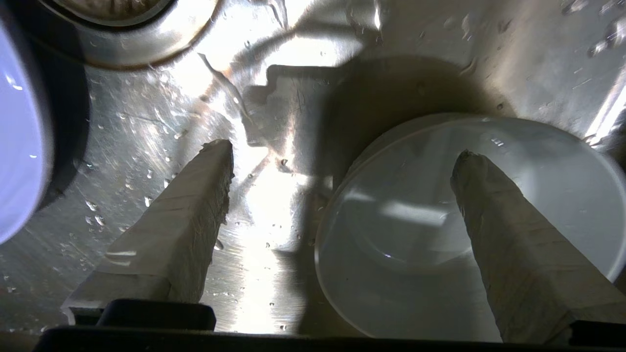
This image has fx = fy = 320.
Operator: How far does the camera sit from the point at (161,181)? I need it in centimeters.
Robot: About 18.5 cm
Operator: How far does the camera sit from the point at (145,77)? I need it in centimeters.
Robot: About 16.0 cm
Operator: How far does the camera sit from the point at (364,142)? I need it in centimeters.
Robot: About 17.1 cm
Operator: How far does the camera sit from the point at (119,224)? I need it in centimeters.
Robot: About 19.9 cm
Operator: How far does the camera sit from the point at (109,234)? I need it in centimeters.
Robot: About 20.3 cm
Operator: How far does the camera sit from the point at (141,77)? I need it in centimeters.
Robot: About 16.0 cm
